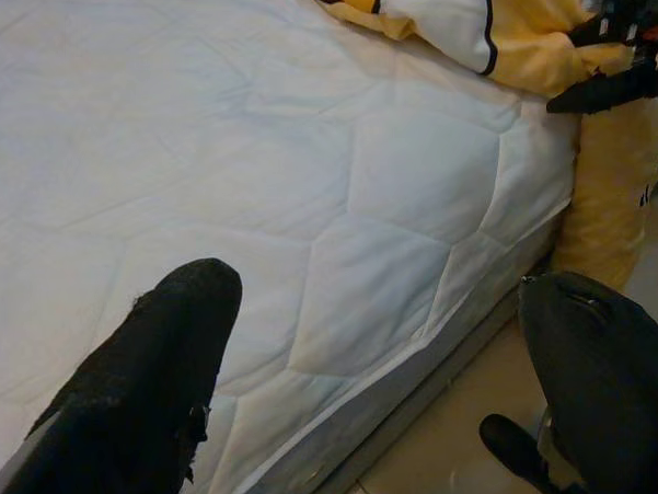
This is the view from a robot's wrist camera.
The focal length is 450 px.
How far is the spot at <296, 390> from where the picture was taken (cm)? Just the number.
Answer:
30.5
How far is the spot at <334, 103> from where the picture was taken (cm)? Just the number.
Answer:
36.9
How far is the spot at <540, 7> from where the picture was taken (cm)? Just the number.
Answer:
34.4
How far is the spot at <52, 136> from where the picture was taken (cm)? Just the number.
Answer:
38.1
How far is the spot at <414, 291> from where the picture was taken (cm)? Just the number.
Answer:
34.1
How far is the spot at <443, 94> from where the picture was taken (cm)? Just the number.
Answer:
37.1
